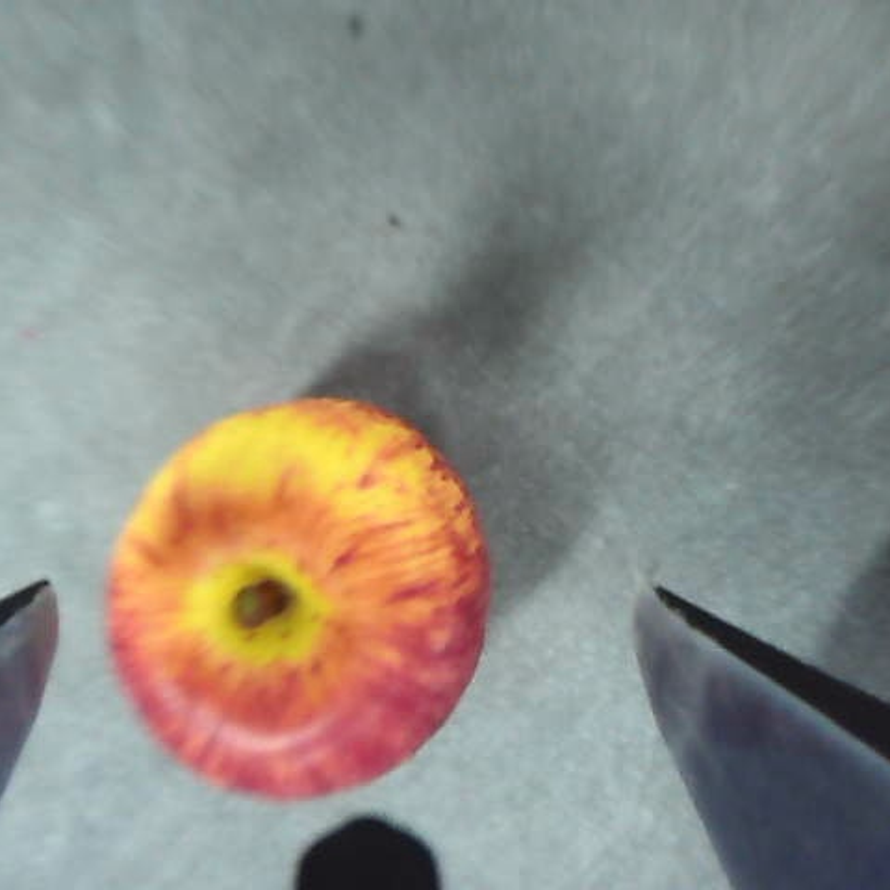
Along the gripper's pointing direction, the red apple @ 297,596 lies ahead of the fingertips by 0.8 cm.
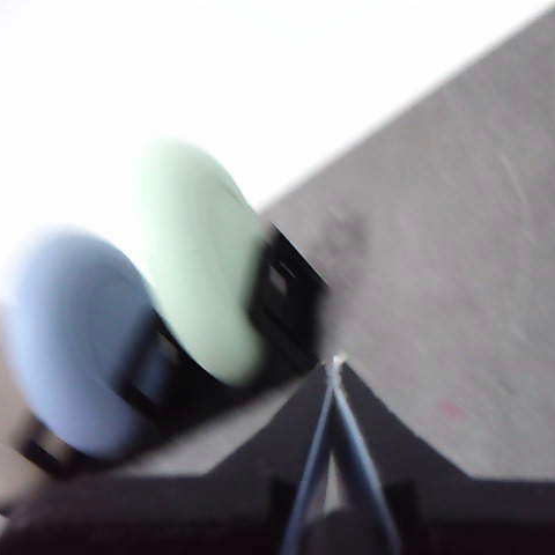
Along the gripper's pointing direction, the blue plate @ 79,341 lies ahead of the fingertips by 26.7 cm.
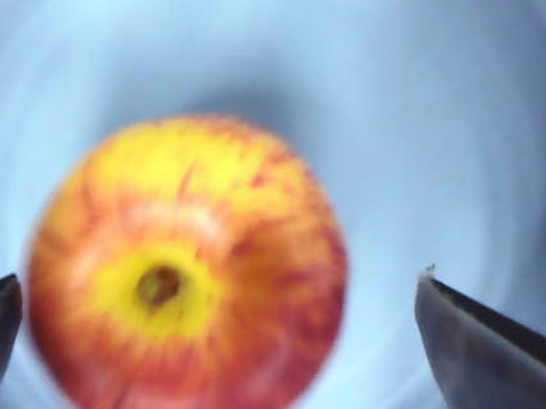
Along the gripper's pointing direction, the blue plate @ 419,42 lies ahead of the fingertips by 6.1 cm.
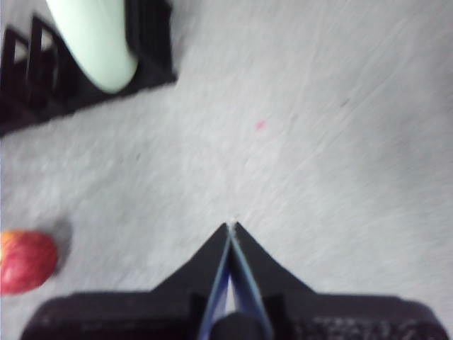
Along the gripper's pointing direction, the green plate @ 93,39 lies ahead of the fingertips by 19.2 cm.
